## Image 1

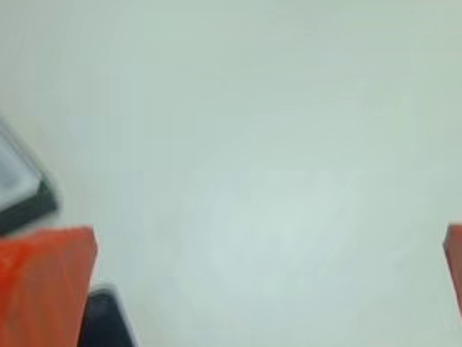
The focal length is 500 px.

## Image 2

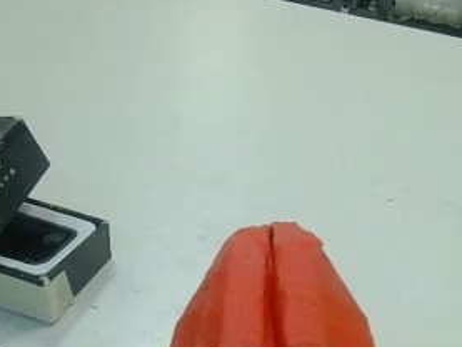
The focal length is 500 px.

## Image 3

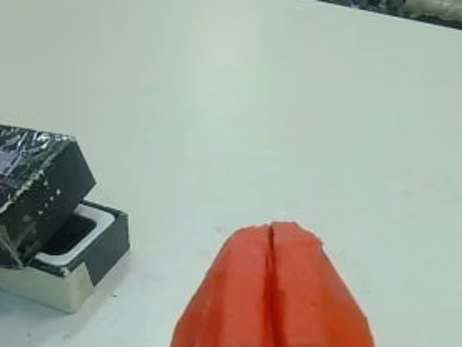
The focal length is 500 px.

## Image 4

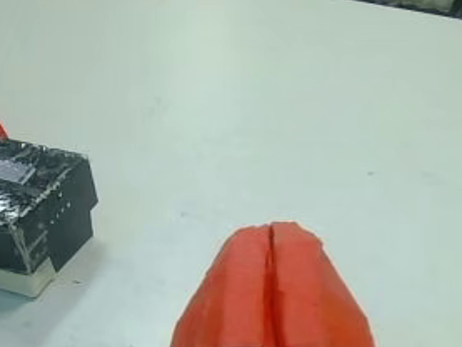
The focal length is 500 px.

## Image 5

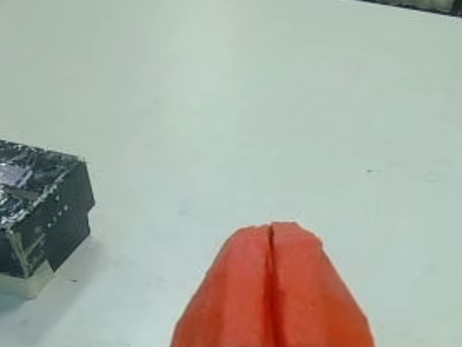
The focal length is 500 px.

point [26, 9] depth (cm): 53.1
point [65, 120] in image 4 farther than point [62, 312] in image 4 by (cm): 14.5
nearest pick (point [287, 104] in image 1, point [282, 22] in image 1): point [287, 104] in image 1
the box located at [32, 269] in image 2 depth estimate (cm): 19.3
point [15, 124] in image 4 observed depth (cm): 33.4
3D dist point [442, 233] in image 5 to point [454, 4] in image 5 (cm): 313.0
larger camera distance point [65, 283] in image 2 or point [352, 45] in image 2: point [352, 45] in image 2
